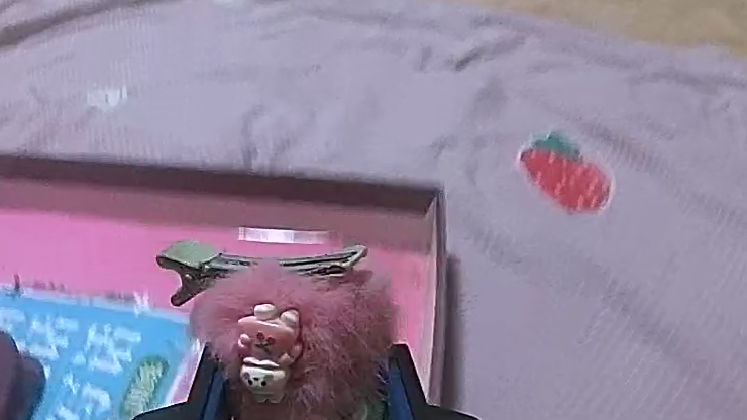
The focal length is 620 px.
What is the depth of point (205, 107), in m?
0.409
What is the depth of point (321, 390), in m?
0.108
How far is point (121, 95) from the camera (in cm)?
42.8
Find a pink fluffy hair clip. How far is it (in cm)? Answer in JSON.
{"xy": [302, 346], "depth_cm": 10.7}
